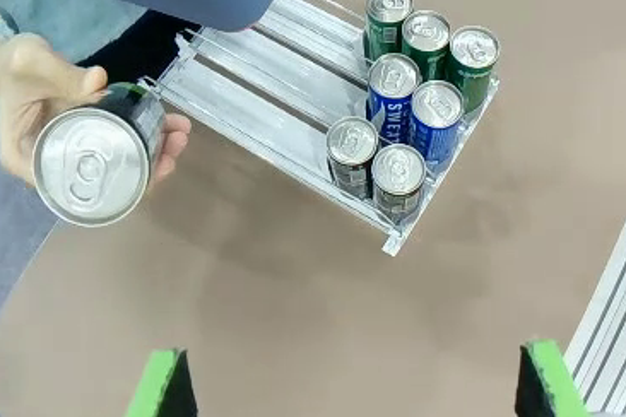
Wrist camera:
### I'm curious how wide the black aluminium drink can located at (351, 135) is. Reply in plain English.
The estimated width of the black aluminium drink can located at (351, 135) is 4.3 cm.

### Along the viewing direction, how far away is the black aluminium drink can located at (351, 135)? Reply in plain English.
The z-distance from the camera to the black aluminium drink can located at (351, 135) is 60.2 cm.

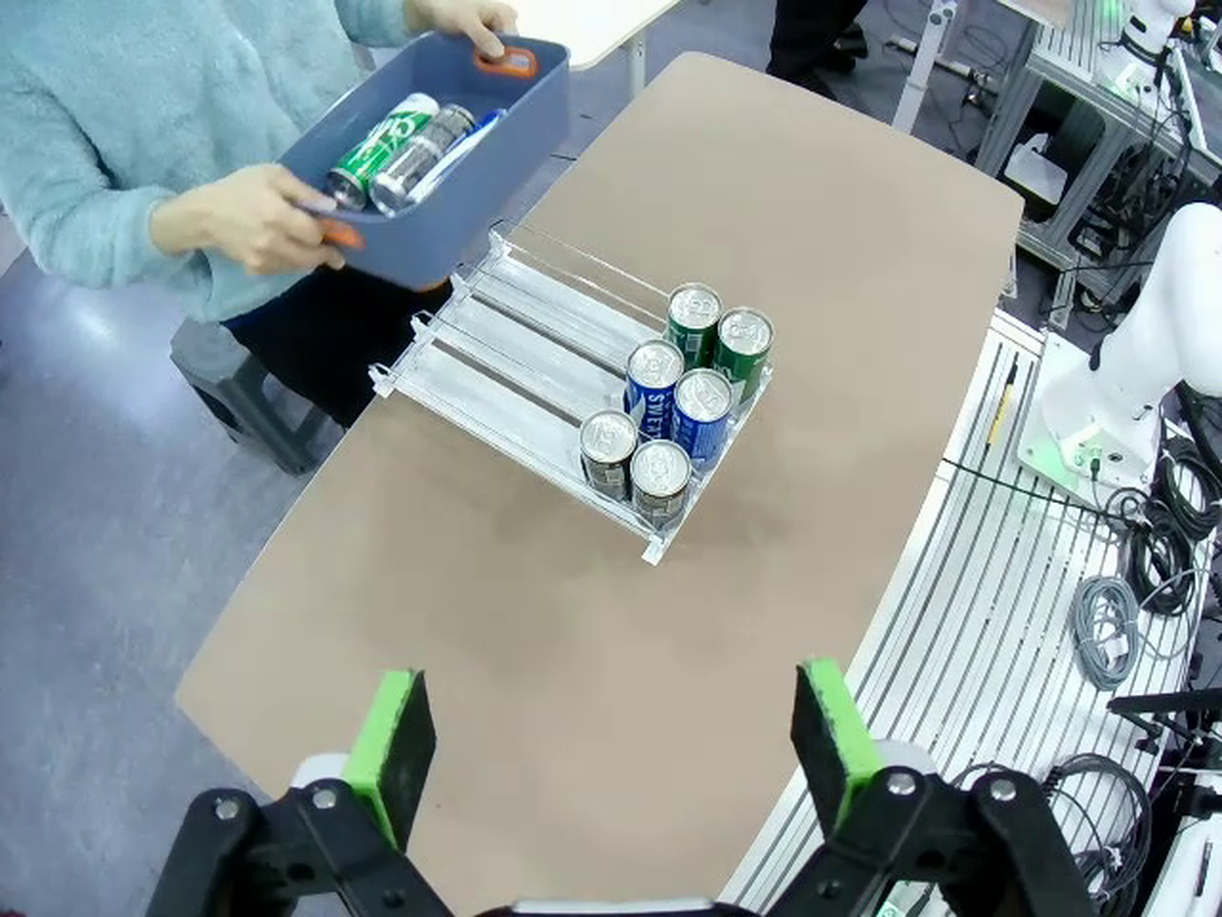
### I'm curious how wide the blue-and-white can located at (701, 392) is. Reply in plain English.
The estimated width of the blue-and-white can located at (701, 392) is 4.8 cm.

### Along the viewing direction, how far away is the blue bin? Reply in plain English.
The z-distance from the camera to the blue bin is 53.6 cm.

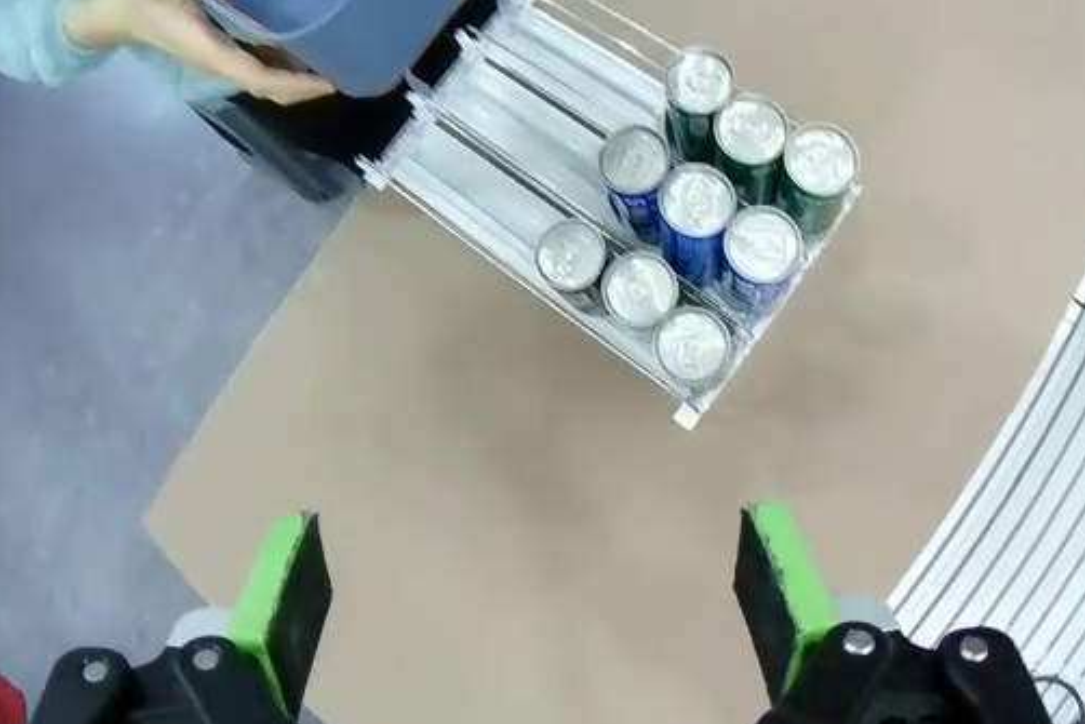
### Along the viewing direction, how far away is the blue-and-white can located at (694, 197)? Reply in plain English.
The z-distance from the camera to the blue-and-white can located at (694, 197) is 51.8 cm.

